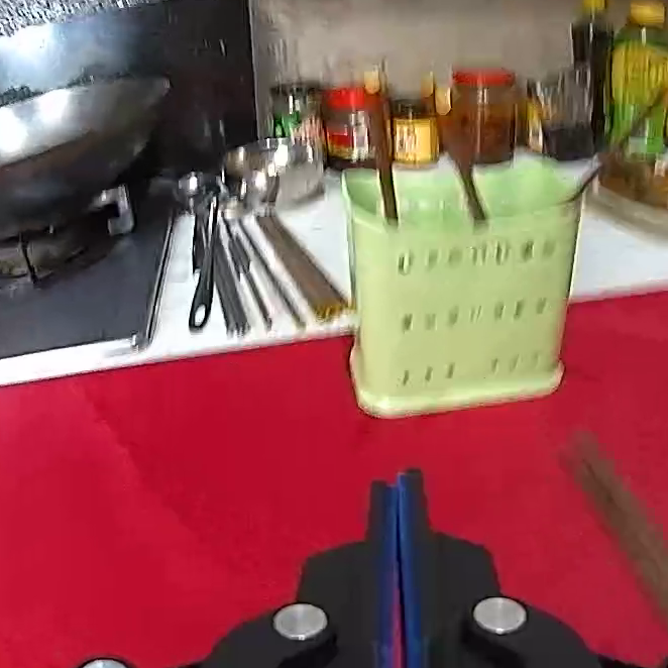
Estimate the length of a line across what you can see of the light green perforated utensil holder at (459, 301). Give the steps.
Physical size ~ 13.6 cm
Edge pixels: (350, 288), (572, 277)
Size in the image = sqrt((572 - 350)**2 + (288 - 277)**2) = 222 px
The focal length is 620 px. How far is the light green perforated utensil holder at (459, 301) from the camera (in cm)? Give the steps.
Depth = focal length * physical size / size in the image = 620 * 13.6 / 222 = 38.0 cm
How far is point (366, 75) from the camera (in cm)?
78.7
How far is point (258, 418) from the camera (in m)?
0.401
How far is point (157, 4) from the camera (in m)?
0.667
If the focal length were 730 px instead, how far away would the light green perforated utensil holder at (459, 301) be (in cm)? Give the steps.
Depth = focal length * physical size / size in the image = 730 * 13.6 / 222 = 44.7 cm
